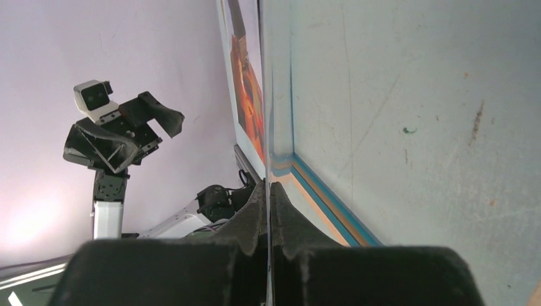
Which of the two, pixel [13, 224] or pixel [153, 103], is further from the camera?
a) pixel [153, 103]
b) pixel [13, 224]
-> b
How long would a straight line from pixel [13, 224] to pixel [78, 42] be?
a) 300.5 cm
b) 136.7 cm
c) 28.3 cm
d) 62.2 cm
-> d
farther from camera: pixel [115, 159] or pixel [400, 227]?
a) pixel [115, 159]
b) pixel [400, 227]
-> a
